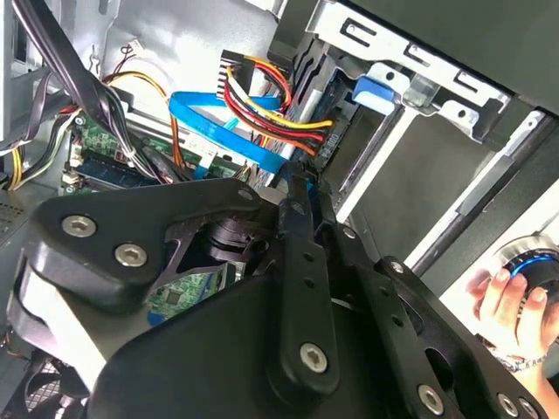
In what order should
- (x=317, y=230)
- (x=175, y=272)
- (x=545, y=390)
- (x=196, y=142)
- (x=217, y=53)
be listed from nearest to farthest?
(x=175, y=272)
(x=317, y=230)
(x=196, y=142)
(x=217, y=53)
(x=545, y=390)

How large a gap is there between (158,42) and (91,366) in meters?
0.267

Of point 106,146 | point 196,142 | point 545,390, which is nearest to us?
point 196,142

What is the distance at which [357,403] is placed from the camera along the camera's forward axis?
66mm

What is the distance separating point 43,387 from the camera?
0.313 m

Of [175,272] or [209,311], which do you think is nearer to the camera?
[209,311]

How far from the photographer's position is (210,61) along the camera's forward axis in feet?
0.909

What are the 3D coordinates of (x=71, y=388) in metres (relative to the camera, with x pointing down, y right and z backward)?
(0.166, -0.190, -0.314)

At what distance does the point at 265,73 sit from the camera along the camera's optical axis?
0.185 metres

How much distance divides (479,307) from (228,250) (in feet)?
1.332

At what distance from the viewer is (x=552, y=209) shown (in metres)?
0.363

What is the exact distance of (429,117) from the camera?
23.3 centimetres

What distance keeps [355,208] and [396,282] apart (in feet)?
0.628

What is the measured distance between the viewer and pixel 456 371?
91 millimetres

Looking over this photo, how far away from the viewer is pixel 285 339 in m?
0.063

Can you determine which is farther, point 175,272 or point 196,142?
point 196,142

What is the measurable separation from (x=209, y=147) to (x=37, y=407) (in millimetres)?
275

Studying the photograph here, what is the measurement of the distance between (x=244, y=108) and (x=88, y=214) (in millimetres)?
96

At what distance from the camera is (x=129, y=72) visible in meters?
0.259

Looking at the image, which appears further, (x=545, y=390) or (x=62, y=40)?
(x=545, y=390)

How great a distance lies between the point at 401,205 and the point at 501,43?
0.442 ft

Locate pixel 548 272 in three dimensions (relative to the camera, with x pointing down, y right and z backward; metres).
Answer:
(0.067, 0.281, -0.356)

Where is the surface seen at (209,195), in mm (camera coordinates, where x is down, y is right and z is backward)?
(-3, -20, -101)
